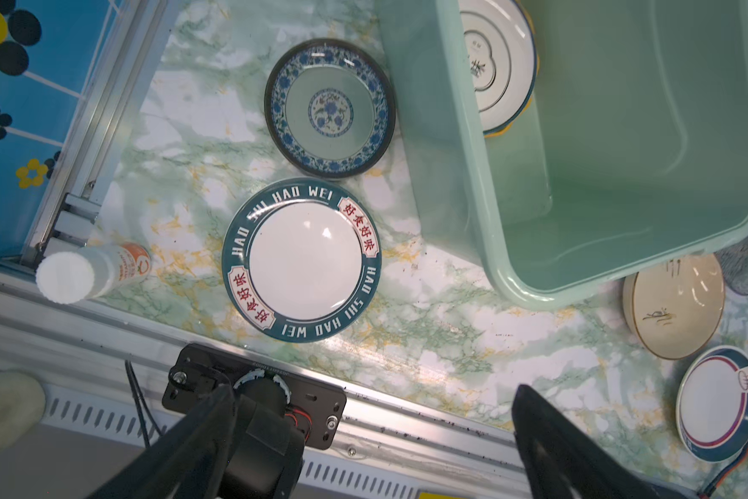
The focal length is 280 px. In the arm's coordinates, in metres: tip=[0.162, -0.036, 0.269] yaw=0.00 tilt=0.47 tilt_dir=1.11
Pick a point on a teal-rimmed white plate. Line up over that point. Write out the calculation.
Teal-rimmed white plate: pixel (301, 260)
Where the gripper would land: (321, 271)
Gap right in the picture: about -0.025 m
Gap up in the picture: about 0.013 m
Picture right, in the arm's axes = (cos(yaw), sin(yaw)) = (cos(0.00), sin(0.00)) = (1.000, 0.000)
Picture up, in the arm's axes = (-sin(yaw), cos(yaw)) = (0.000, 1.000)
Move = gap right * picture right + gap up * picture up = -0.025 * (1.000, 0.000) + 0.013 * (0.000, 1.000) = (-0.025, 0.013) m
New position = tip + move = (0.162, -0.036) + (-0.025, 0.013) = (0.137, -0.023) m
Distance to move = sqrt((-0.025)^2 + 0.013^2) = 0.028 m
Lined up before moving (within 0.02 m)? 0.028 >= 0.02, so no
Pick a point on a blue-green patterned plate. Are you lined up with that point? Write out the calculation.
Blue-green patterned plate: pixel (329, 108)
Where the gripper would land: (321, 271)
Gap right in the picture: about 0.012 m
Gap up in the picture: about 0.186 m
Picture right, in the arm's axes = (cos(yaw), sin(yaw)) = (cos(0.00), sin(0.00)) = (1.000, 0.000)
Picture up, in the arm's axes = (-sin(yaw), cos(yaw)) = (0.000, 1.000)
Move = gap right * picture right + gap up * picture up = 0.012 * (1.000, 0.000) + 0.186 * (0.000, 1.000) = (0.012, 0.186) m
New position = tip + move = (0.162, -0.036) + (0.012, 0.186) = (0.174, 0.150) m
Distance to move = sqrt(0.012^2 + 0.186^2) = 0.186 m
Lined up (within 0.02 m)? 0.186 >= 0.02, so no
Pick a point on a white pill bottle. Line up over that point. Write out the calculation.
White pill bottle: pixel (88, 273)
Where the gripper would land: (321, 271)
Gap right in the picture: about -0.199 m
Gap up in the picture: about 0.018 m
Picture right, in the arm's axes = (cos(yaw), sin(yaw)) = (cos(0.00), sin(0.00)) = (1.000, 0.000)
Picture up, in the arm's axes = (-sin(yaw), cos(yaw)) = (0.000, 1.000)
Move = gap right * picture right + gap up * picture up = -0.199 * (1.000, 0.000) + 0.018 * (0.000, 1.000) = (-0.199, 0.018) m
New position = tip + move = (0.162, -0.036) + (-0.199, 0.018) = (-0.037, -0.018) m
Distance to move = sqrt((-0.199)^2 + 0.018^2) = 0.200 m
Lined up before moving (within 0.02 m)? 0.200 >= 0.02, so no
